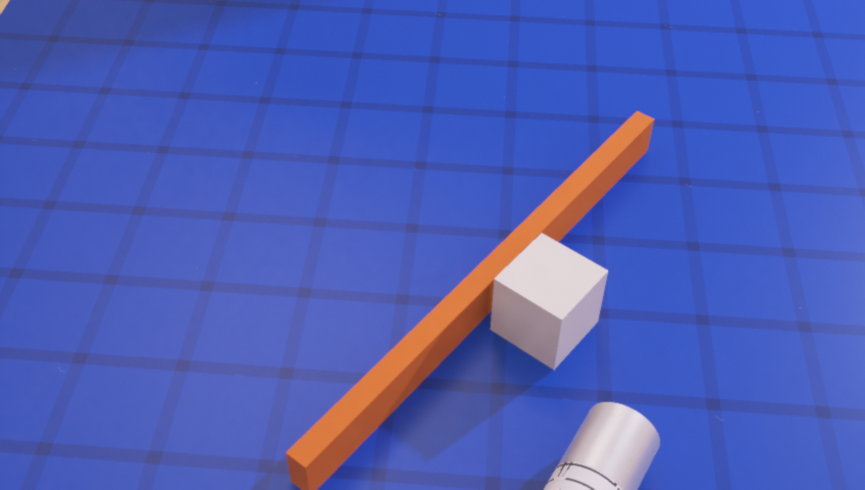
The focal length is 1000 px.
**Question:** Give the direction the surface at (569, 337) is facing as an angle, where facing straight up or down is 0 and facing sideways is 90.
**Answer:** 90 deg

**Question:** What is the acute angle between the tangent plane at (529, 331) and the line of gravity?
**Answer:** 0 deg

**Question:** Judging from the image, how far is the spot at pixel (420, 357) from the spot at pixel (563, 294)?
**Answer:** 71 mm

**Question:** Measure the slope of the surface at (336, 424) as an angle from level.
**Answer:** 0 deg

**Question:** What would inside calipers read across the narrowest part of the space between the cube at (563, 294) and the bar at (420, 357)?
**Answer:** 7 mm

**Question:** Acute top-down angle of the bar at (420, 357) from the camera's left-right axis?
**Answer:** 51 deg

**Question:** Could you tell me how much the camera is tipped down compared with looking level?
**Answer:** 47 deg

